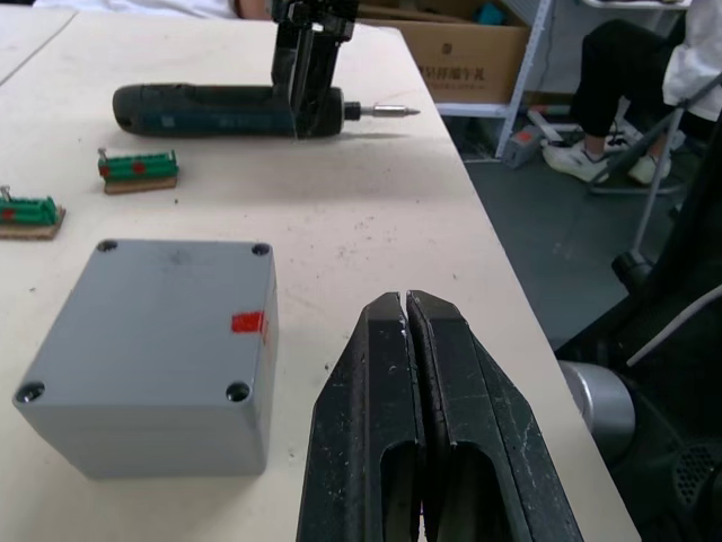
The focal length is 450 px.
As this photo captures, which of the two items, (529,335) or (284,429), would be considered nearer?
(284,429)

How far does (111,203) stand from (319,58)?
165 mm

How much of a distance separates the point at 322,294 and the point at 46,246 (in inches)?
6.21

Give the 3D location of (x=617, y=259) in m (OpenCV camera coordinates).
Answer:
(0.323, -0.011, 0.558)

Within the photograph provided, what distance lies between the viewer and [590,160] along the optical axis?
1.625m

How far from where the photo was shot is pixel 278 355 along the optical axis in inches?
8.19

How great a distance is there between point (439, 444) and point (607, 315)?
60.6cm

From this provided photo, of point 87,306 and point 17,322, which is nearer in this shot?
point 87,306

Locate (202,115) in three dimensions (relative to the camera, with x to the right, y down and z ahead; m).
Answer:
(-0.115, -0.109, 0.318)

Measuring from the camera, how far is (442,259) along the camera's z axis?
10.60 inches

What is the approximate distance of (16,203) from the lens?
0.247m

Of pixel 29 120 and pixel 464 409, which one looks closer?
pixel 464 409

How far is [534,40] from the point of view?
55.39 inches

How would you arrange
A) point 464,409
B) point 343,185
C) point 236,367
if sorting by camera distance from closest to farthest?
point 464,409 < point 236,367 < point 343,185

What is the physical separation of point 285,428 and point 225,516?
0.127 feet

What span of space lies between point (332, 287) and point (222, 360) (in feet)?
0.355

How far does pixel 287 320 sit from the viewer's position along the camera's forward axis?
224mm

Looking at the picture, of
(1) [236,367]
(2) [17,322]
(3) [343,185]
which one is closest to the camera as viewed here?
(1) [236,367]

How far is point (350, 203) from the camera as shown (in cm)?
30.0

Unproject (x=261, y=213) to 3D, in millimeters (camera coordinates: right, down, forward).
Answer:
(-64, -34, 283)

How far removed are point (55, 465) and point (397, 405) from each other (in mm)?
168

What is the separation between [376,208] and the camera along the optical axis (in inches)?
11.80

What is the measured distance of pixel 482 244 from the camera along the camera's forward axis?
283mm
